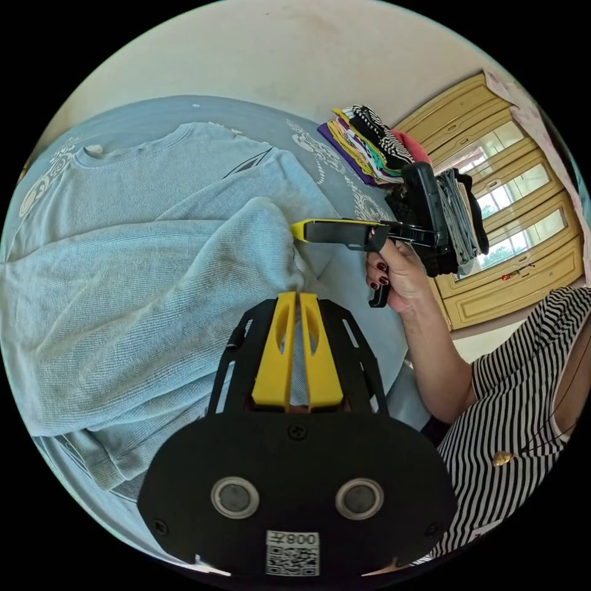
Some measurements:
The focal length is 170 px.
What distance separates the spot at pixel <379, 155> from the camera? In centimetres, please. 48.7
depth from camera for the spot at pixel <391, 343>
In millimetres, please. 306
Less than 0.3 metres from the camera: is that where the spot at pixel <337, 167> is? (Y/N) N.
